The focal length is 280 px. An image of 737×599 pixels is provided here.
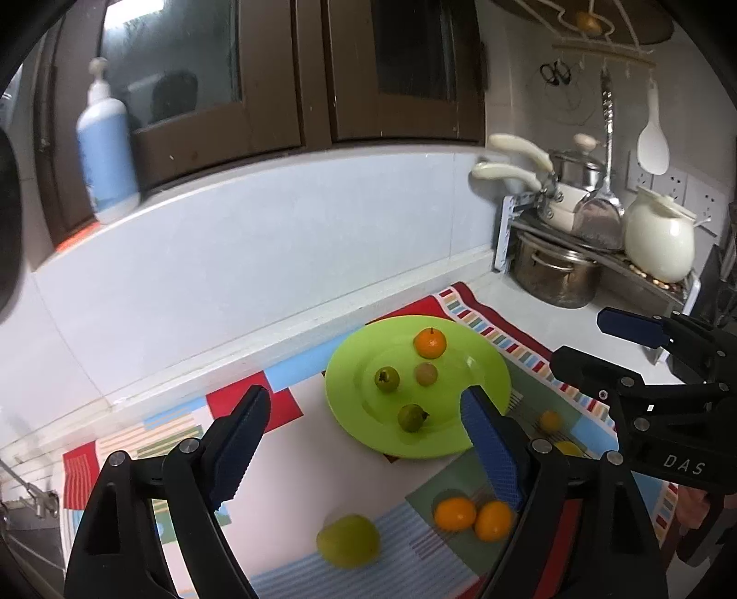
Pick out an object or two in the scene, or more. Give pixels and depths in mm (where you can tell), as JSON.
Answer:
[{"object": "green fruit", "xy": [349, 546], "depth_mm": 153}, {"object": "brownish fruit", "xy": [425, 373], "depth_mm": 318}, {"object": "steel pot", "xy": [553, 272]}, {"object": "lime green plate", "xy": [488, 369], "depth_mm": 324}, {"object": "white jar", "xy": [659, 244]}]

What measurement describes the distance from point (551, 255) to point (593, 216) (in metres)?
0.107

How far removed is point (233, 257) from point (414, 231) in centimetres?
26.3

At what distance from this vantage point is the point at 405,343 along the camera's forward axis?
38.4cm

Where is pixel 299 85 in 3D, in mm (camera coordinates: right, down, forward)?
(-87, -299, 277)

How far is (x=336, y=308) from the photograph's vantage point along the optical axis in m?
0.391

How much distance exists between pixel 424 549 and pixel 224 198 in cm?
38.1

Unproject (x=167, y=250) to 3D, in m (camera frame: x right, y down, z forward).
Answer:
(-0.203, -0.064, 0.235)

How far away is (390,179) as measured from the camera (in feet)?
1.134

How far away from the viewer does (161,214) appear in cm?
21.5

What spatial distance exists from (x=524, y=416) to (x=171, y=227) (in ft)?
1.433

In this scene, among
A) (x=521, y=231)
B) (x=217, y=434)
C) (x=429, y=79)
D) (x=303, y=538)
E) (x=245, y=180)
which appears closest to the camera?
(x=217, y=434)

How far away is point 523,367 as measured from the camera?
1.106 feet

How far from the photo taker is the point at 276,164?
277 millimetres

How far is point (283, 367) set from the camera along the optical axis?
0.354 metres

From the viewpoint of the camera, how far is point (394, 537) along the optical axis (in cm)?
18.9

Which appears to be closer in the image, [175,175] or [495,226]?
[175,175]

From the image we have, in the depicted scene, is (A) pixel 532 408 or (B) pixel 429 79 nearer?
(A) pixel 532 408
